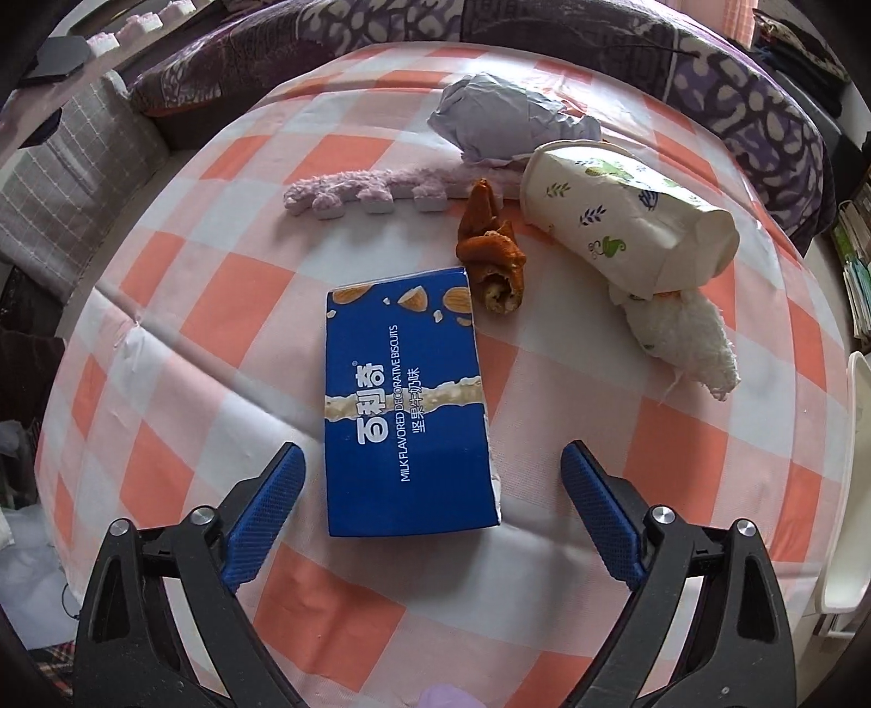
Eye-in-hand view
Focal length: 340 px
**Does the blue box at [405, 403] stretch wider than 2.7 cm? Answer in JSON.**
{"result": true}

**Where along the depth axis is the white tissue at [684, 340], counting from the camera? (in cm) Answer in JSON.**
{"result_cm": 10}

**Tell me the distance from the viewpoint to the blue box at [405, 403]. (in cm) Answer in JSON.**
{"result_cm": 11}

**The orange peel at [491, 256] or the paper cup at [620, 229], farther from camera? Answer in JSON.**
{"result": "orange peel"}

